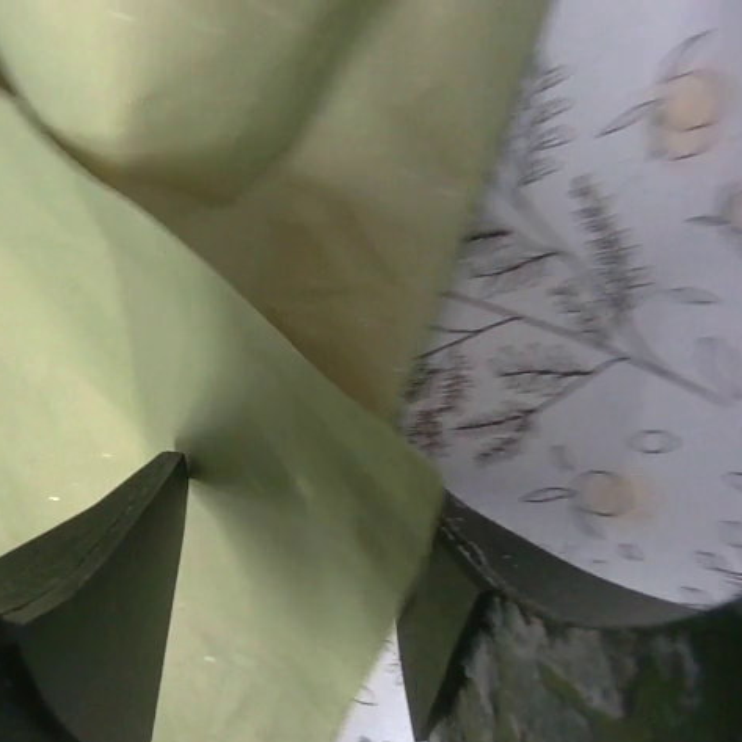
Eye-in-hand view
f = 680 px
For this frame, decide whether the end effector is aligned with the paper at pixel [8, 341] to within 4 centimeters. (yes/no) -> no
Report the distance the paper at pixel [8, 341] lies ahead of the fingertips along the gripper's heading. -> The paper at pixel [8, 341]: 0.044 meters.
